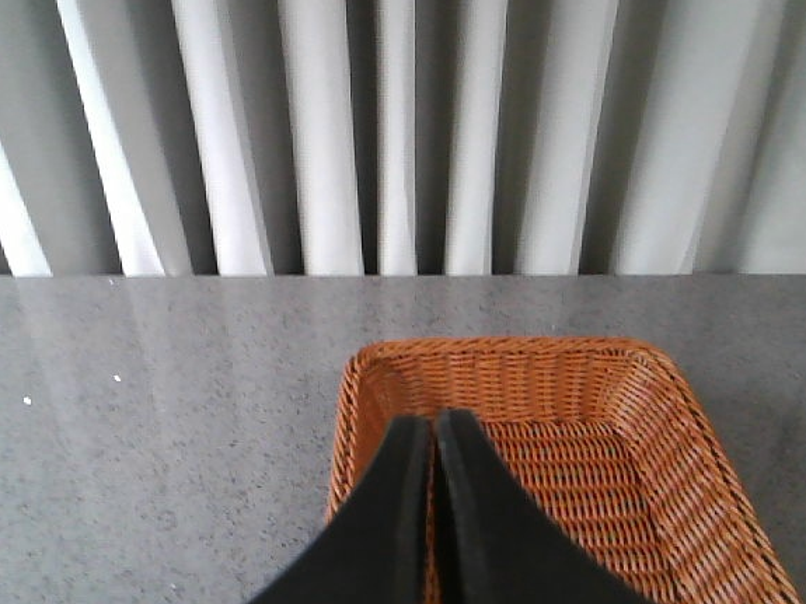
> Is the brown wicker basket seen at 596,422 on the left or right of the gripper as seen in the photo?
right
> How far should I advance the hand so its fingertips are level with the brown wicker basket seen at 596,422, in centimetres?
35.9
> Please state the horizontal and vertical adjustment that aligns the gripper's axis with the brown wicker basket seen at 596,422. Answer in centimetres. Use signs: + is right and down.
(12.0, 21.0)
